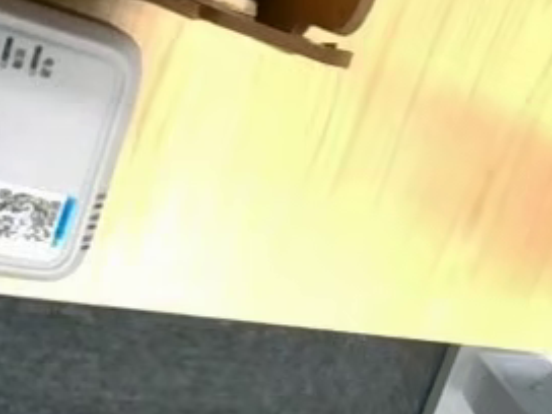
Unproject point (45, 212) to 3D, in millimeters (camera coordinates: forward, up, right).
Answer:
(307, -2, -72)

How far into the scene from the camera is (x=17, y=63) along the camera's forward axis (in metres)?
0.287

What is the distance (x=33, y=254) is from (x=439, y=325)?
8.54 inches

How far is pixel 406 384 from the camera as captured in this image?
160.9 centimetres

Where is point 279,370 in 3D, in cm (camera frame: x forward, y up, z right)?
(146.6, -27.1, 0.9)

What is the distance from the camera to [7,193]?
0.300 metres

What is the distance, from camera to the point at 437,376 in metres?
1.633

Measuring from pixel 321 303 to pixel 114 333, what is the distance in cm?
94.5

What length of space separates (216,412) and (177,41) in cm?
117.1

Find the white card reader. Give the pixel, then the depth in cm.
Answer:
(5,134), 29.4 cm

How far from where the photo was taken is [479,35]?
39.5 cm

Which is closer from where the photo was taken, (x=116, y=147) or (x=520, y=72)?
(x=116, y=147)

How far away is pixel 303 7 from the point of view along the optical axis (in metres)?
0.220

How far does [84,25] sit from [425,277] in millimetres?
211

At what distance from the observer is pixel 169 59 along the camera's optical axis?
33.8 cm

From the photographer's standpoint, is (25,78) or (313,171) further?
(313,171)

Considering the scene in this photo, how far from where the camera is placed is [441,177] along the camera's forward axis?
1.360ft
